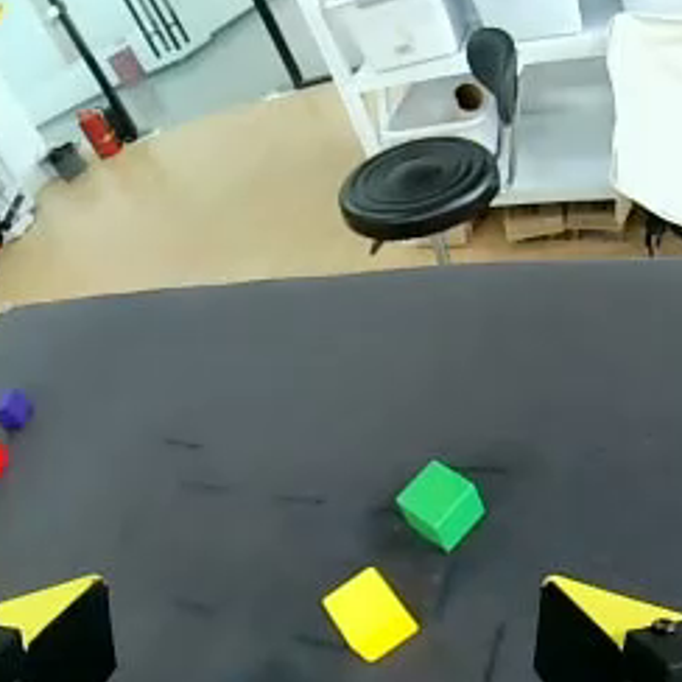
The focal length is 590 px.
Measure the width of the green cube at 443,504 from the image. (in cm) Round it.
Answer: Just about 4cm.
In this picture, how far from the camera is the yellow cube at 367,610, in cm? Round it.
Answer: About 26cm.
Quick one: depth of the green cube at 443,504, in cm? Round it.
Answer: Maybe 28cm.
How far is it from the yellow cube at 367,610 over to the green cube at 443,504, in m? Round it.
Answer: Looks like 0.06m.
